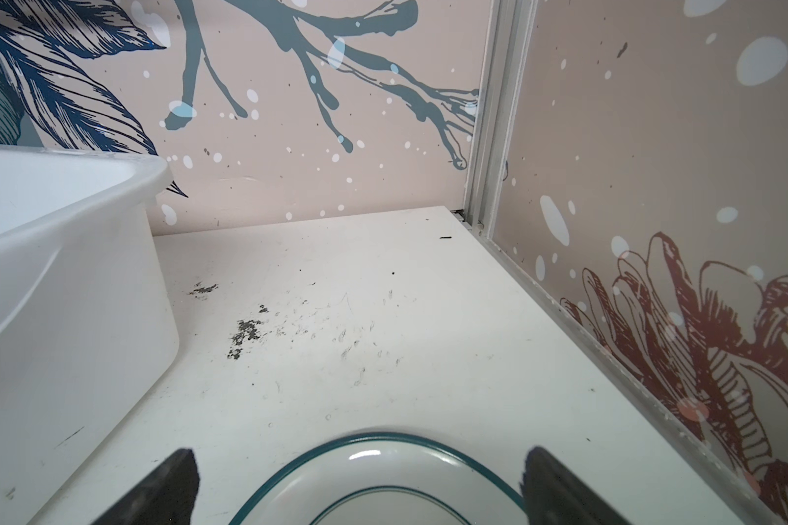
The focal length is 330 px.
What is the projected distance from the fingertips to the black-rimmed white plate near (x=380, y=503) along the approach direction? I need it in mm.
52

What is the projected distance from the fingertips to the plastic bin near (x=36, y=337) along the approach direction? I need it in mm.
61

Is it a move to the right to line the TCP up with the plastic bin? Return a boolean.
False

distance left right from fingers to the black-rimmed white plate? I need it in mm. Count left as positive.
-13

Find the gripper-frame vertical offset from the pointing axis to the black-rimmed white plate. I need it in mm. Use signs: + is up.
-106

